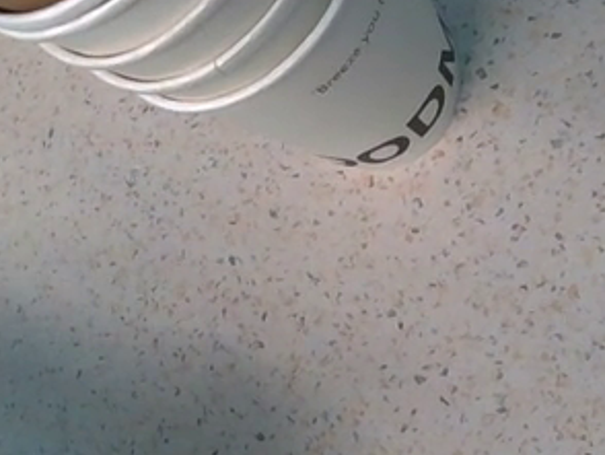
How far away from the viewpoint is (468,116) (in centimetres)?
29.9

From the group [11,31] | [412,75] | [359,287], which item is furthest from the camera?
[359,287]

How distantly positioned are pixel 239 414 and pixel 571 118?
168 millimetres

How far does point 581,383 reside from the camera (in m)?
0.26

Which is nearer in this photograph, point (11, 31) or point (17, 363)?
point (11, 31)

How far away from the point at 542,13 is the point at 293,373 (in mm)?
161

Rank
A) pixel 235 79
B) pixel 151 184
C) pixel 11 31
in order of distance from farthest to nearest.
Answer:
1. pixel 151 184
2. pixel 235 79
3. pixel 11 31

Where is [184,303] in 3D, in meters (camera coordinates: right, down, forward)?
(-0.051, 0.033, 0.347)

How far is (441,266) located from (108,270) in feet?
0.53

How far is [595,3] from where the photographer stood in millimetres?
284

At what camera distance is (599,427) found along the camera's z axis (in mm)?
252

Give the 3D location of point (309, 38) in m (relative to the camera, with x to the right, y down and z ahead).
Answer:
(0.002, -0.047, 0.206)

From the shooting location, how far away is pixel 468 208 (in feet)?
0.95

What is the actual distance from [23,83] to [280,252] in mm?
192

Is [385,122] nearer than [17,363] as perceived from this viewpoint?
Yes

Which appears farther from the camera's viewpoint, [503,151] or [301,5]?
[503,151]

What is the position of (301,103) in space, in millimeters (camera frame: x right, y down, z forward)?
(0, -34, 229)

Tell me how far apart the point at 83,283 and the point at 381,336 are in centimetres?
15.7

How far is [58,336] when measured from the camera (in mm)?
381

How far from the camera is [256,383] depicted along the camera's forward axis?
12.60 inches

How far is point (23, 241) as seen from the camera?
0.41 meters

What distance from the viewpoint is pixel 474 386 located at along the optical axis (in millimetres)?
276

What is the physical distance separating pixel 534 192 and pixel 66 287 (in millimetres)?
223
